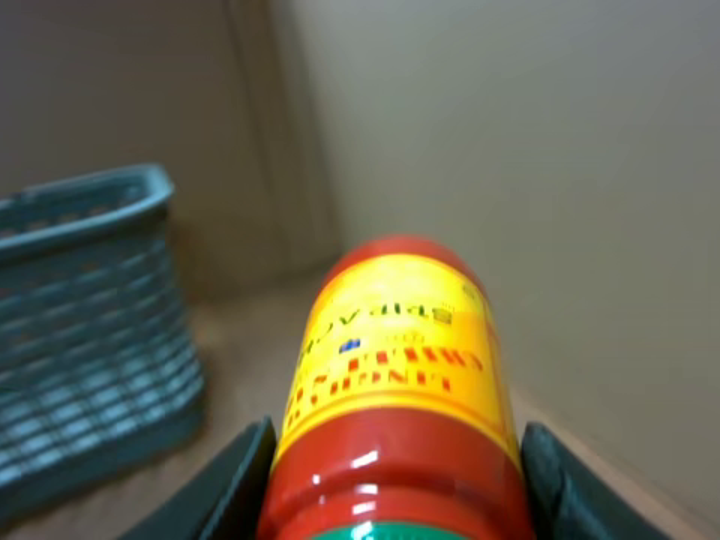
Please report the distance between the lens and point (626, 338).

37.5 centimetres

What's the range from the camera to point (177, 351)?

55.2 centimetres

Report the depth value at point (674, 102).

28.1 centimetres

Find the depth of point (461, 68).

46.3 centimetres

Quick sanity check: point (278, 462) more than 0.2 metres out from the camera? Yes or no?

no

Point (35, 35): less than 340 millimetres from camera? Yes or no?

no

